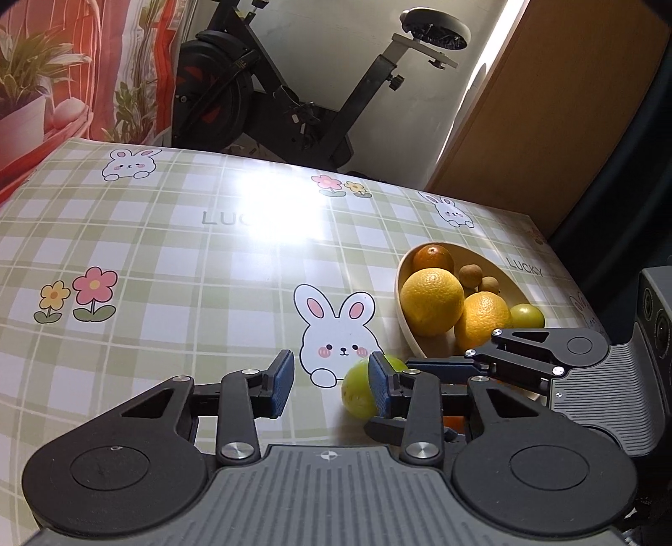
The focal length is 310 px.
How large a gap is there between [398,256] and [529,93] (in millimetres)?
460

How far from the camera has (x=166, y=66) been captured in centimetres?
72.1

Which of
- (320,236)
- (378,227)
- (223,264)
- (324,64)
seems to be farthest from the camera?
(324,64)

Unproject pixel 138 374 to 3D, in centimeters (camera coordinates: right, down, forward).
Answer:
(-12.6, 6.0, 17.4)

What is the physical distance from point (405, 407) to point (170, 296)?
0.632 feet

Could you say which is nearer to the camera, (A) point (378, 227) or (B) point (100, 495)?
(B) point (100, 495)

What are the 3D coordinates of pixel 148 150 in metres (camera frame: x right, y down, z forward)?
(-0.240, -0.177, 0.340)

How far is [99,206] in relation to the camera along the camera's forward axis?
0.250 meters

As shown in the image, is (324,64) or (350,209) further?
(324,64)

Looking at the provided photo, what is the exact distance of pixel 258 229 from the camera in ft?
0.970

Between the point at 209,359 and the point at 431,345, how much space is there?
0.179 m

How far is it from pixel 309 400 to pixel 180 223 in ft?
0.647

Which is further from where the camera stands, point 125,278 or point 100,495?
point 125,278

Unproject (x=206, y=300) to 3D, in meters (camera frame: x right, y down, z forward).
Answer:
(-0.094, 0.012, 0.229)

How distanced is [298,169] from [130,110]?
62.1 centimetres

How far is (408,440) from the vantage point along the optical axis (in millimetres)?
66

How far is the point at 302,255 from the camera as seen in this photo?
0.291 meters

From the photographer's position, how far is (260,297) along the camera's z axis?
24.6 centimetres

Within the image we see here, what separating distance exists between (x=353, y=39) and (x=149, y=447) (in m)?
1.308

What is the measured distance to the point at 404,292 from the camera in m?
0.246

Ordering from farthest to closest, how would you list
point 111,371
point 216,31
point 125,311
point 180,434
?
1. point 216,31
2. point 125,311
3. point 111,371
4. point 180,434

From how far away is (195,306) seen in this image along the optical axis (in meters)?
0.222

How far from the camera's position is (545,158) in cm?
49.5
